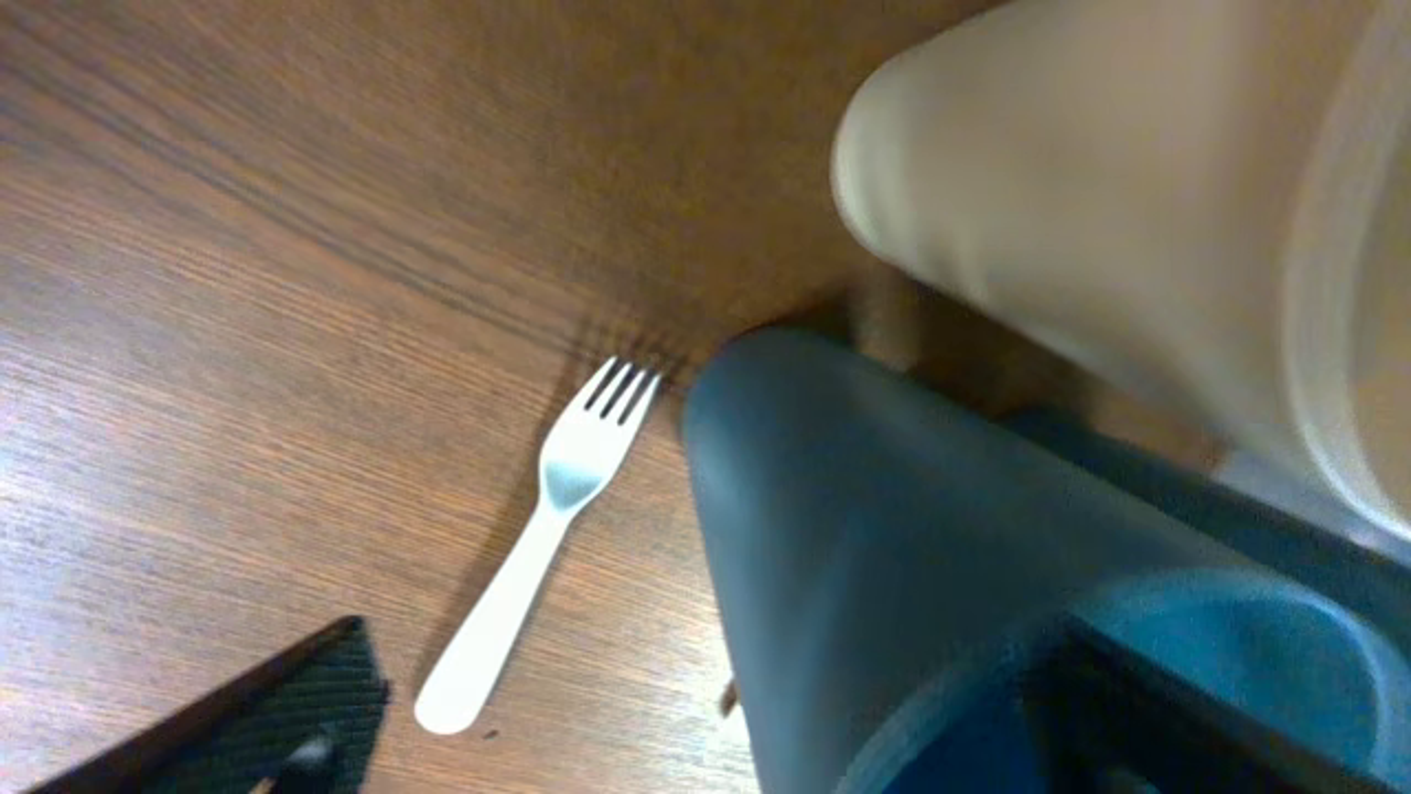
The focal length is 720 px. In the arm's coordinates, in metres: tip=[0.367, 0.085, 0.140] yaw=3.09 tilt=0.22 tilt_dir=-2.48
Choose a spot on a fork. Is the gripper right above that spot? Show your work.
Fork: at (600, 420)
Spot straight below the gripper: (627, 363)
Gap right in the picture ≈ -0.009 m
Gap up in the picture ≈ -0.018 m
Picture right, in the arm's axes = (cos(yaw), sin(yaw)) = (cos(3.09), sin(3.09)) = (-0.999, 0.052)
Picture up, in the arm's axes = (-sin(yaw), cos(yaw)) = (-0.052, -0.999)
Move = gap right × picture right + gap up × picture up = -0.009 × (-0.999, 0.052) + (-0.018) × (-0.052, -0.999) = (0.010, 0.018) m
New position = tip + move = (0.367, 0.085) + (0.010, 0.018) = (0.377, 0.103) m
Length of the move = √(0.010² + 0.018²) = 0.021 m
Lined up (within 0.02 m)? 0.021 ≥ 0.02, so no
